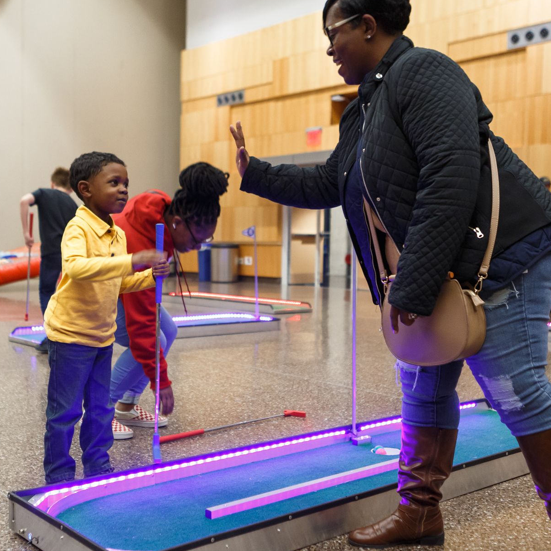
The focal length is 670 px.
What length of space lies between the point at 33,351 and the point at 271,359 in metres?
1.91

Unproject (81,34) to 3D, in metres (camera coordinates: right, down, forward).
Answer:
(-4.22, -5.25, 14.62)

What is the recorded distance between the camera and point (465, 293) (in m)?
1.66

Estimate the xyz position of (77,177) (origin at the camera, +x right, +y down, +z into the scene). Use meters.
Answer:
(-0.70, -0.34, 2.36)

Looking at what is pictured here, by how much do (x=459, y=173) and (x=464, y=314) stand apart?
34cm

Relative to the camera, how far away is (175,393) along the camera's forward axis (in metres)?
4.04

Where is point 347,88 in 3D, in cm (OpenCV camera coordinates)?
(134, -348, 1248)

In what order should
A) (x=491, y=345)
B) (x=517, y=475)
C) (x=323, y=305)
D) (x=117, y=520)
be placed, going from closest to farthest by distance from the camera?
(x=491, y=345)
(x=117, y=520)
(x=517, y=475)
(x=323, y=305)

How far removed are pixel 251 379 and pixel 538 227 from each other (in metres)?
3.02

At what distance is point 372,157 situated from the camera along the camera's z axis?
1.74 m

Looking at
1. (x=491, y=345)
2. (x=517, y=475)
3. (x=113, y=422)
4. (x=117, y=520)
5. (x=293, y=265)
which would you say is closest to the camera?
(x=491, y=345)

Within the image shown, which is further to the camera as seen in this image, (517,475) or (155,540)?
(517,475)

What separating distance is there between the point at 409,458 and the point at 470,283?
59 centimetres

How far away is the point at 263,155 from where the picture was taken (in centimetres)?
1411

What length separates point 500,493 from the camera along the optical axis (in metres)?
2.50

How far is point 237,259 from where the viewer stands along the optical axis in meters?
14.8

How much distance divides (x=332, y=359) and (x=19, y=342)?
8.85 feet

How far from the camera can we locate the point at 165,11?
16.1m

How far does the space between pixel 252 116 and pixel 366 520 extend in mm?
12944

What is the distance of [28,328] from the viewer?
6.07 m

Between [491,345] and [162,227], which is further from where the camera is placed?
[162,227]

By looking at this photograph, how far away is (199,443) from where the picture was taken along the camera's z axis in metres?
3.07

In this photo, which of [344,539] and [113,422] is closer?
[344,539]
